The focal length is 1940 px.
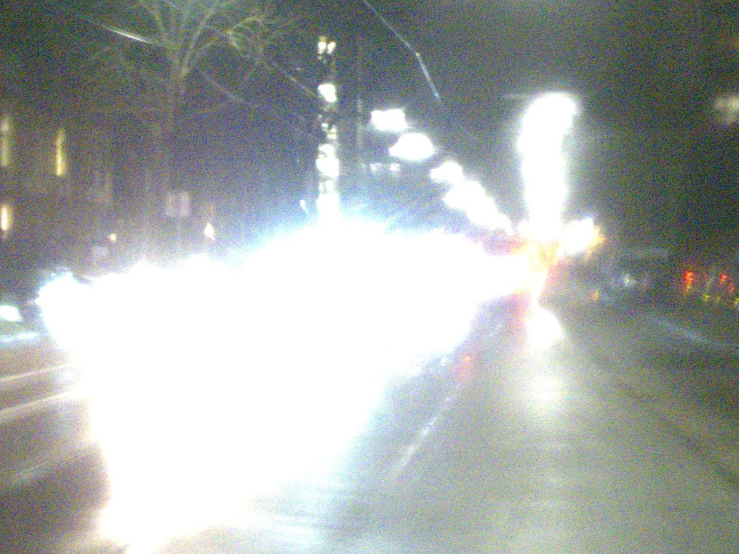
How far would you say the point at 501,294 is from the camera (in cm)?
5618

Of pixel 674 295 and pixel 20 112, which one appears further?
pixel 674 295

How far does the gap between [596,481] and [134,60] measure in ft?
116

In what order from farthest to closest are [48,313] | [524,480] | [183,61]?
1. [183,61]
2. [48,313]
3. [524,480]

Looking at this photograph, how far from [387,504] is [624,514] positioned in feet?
4.79

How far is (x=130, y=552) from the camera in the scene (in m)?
10.0

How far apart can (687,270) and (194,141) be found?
15.5 metres

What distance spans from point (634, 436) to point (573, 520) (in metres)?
5.59

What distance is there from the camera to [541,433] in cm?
1693

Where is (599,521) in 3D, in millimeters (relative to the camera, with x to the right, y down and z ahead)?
(1371, 1448, 11565)

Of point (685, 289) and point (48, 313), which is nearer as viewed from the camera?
point (48, 313)

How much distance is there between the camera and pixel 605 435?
55.1 feet

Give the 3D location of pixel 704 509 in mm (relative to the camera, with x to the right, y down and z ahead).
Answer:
(2128, 1471, 12343)

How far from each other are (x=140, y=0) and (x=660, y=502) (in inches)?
1434

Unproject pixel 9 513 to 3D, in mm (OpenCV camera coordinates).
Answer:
(-7032, 4582, 37745)

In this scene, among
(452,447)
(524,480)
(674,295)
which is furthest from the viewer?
(674,295)

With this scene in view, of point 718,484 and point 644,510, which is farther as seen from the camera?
point 718,484

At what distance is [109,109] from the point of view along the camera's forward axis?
47.3 metres

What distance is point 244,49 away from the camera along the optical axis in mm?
52958

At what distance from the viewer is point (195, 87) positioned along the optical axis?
180 ft

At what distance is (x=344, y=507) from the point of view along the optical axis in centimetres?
1192

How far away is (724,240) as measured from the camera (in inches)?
2325

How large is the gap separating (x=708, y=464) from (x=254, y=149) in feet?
195
